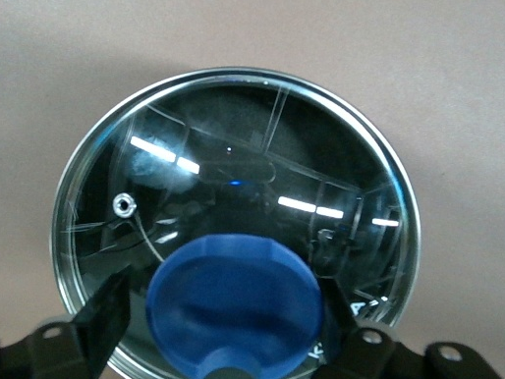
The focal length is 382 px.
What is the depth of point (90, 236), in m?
0.179
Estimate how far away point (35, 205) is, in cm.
26.1
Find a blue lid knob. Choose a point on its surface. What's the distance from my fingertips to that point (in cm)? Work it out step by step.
Where the fingertips would meet: pixel (222, 304), depth ≈ 16.4 cm
Blue lid knob: pixel (235, 308), depth ≈ 13.0 cm
Ahead = object depth - fingertip depth = 13.0 - 16.4 = -3.4 cm
Right of the fingertips ≈ 0.7 cm
Down from the fingertips ≈ -1.1 cm
Total distance = √(ahead² + right² + down²) = √((-3.4)² + 0.7² + (-1.1)²) = 3.6 cm
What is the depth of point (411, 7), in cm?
23.3
